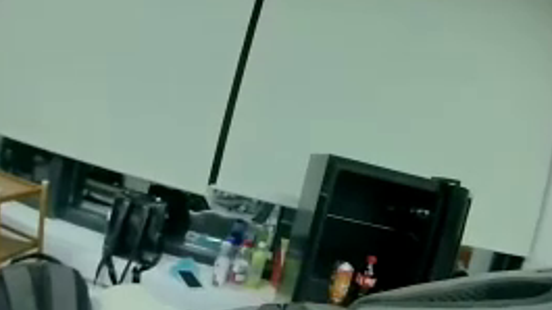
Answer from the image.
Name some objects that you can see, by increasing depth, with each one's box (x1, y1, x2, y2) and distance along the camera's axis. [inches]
1. orange can: [329, 262, 354, 306]; 36.5 in
2. black open cabinet: [281, 154, 471, 302]; 36.6 in

